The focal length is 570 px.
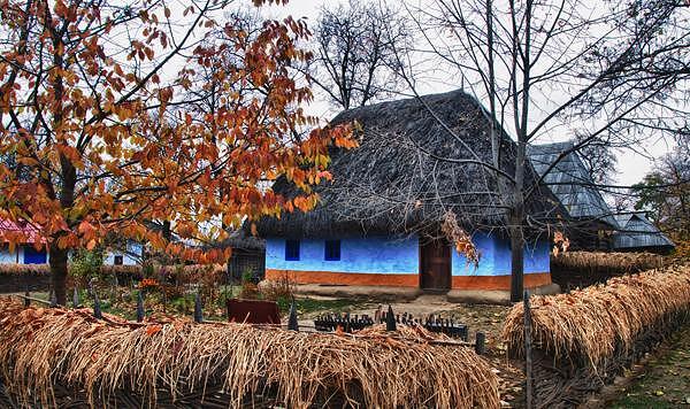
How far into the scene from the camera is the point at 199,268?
1862 centimetres

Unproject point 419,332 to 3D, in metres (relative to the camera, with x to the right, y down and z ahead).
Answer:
(0.45, 0.78, 3.42)

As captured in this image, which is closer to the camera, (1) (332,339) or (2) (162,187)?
(1) (332,339)

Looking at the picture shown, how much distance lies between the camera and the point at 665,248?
23375mm

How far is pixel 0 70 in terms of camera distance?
4219 millimetres

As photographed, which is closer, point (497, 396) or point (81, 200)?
point (497, 396)

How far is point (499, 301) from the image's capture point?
556 inches

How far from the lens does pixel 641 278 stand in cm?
800

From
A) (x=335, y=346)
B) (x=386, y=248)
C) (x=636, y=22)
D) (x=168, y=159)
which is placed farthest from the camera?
(x=386, y=248)

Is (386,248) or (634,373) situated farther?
(386,248)

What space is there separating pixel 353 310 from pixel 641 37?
8.68 metres

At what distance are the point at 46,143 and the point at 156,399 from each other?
2.71 meters

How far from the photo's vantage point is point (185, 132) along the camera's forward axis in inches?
214

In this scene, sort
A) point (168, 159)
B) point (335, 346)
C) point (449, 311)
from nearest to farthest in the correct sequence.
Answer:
point (335, 346) → point (168, 159) → point (449, 311)

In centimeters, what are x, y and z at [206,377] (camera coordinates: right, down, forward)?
(-80, 100, 325)

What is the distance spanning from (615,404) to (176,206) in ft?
16.4

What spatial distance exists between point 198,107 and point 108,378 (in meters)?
3.26

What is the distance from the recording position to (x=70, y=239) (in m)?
4.15

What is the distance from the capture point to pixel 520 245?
10.5 meters

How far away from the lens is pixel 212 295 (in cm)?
1483

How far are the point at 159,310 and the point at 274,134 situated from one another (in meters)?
9.90

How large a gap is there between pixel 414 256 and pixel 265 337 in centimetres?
1321

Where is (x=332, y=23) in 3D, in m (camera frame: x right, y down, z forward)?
(-0.61, -9.10, 28.39)
